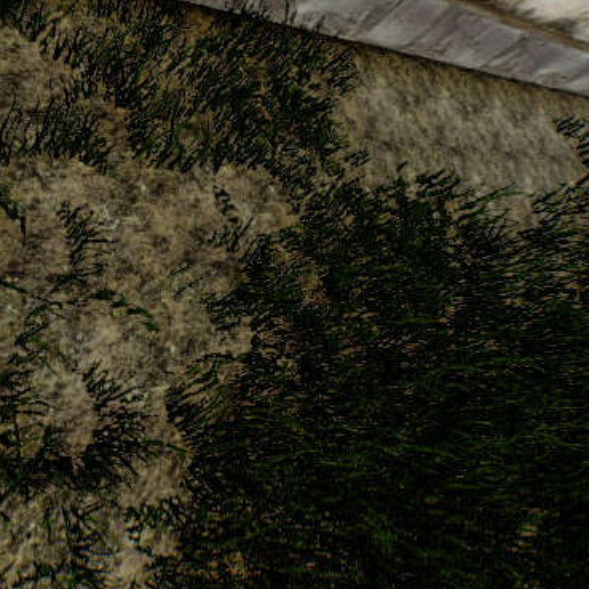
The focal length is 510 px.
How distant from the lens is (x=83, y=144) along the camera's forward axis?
2661 millimetres

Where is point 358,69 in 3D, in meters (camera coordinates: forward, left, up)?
(4.67, -0.58, 2.12)

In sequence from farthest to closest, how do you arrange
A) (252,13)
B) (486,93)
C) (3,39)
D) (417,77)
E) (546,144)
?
1. (546,144)
2. (486,93)
3. (417,77)
4. (252,13)
5. (3,39)

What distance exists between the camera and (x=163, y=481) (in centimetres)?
272

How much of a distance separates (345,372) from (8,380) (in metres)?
1.81

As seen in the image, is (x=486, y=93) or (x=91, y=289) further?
(x=486, y=93)

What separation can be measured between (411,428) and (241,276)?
1451 millimetres

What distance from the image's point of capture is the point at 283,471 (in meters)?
2.87

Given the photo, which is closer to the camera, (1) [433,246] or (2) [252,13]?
(2) [252,13]

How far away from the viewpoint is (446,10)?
4.39 meters

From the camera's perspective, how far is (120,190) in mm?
2931

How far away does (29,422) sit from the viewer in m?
2.38

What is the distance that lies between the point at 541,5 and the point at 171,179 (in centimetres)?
402

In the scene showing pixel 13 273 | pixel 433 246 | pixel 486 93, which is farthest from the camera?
pixel 486 93

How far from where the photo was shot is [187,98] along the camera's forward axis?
11.1 ft

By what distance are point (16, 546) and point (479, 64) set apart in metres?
5.86

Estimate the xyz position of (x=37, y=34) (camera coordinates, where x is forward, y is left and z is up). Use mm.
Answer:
(2716, 1517, 1536)

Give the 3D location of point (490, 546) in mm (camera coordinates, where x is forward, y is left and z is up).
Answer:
(3742, -1259, -1629)

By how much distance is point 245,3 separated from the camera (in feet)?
11.6

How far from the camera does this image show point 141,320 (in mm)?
2832

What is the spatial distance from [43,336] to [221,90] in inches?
75.9

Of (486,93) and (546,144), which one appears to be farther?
(546,144)

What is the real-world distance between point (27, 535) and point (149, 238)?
160cm
